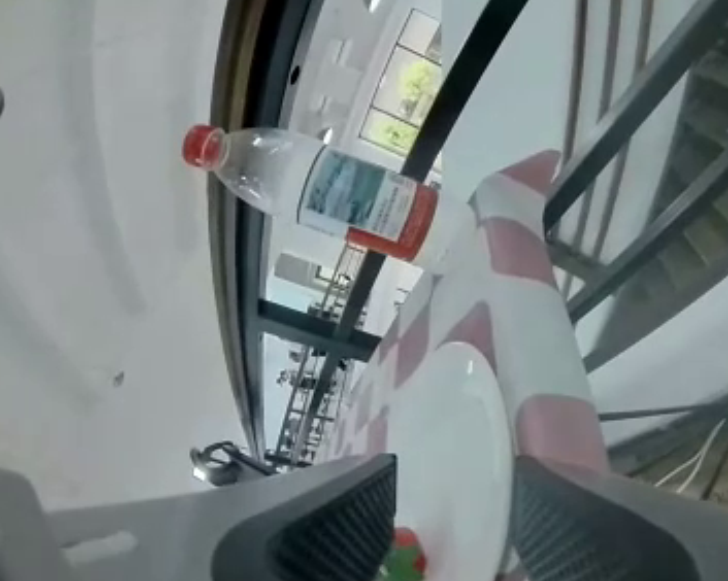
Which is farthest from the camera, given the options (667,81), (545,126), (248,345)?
(545,126)

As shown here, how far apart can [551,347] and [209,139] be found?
0.287 metres

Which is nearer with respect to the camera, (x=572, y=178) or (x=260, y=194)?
(x=260, y=194)

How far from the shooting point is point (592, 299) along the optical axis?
447 mm

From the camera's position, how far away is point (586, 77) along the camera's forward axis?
4.068 ft

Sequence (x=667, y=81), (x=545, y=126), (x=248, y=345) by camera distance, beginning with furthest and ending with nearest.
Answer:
(x=545, y=126) → (x=248, y=345) → (x=667, y=81)

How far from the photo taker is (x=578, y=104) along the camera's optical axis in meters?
1.347

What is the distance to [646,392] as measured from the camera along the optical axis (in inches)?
22.35

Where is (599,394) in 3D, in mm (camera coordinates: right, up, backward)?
(679, -311, -717)

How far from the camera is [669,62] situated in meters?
0.201

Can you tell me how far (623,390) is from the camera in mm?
639

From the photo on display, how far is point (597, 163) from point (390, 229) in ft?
0.947

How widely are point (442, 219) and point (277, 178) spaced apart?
13.8 cm

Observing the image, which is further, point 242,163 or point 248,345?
point 248,345

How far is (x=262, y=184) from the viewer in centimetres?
25.5

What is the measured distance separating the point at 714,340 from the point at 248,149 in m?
0.909

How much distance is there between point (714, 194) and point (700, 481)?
0.684 meters

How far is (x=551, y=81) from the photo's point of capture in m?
1.334

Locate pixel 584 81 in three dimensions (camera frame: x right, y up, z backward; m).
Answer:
(1.113, 1.196, -1.260)

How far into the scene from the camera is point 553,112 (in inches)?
56.46

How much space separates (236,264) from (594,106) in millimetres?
1941

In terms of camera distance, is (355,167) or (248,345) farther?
(248,345)

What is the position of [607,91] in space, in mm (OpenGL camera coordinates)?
(1253, 1161, -1234)
